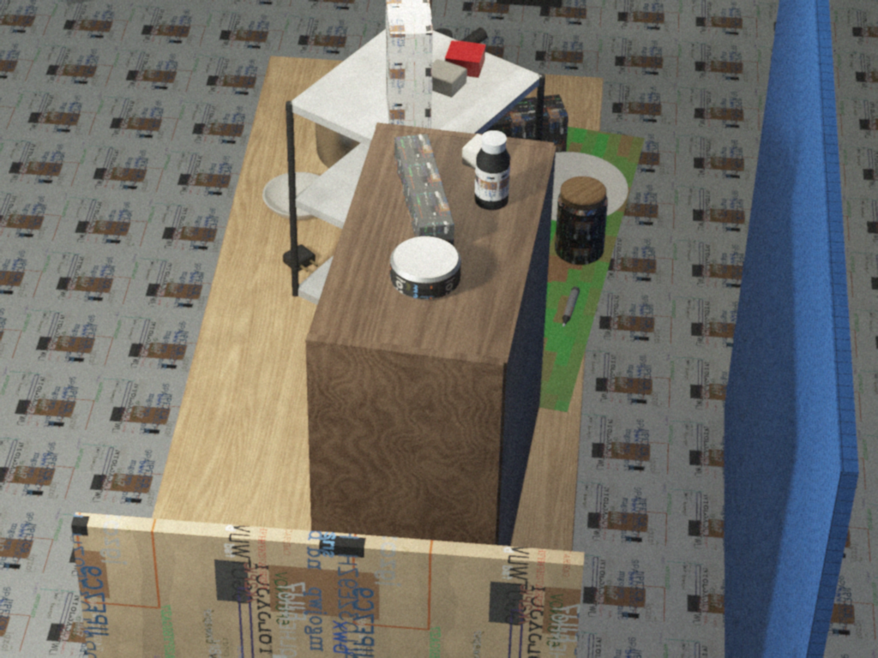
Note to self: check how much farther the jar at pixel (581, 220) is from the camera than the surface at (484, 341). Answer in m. roughly 0.76 meters
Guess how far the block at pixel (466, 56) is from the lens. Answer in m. roughly 3.28 meters
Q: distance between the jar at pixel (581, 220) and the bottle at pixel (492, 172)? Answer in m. roughly 0.63 meters
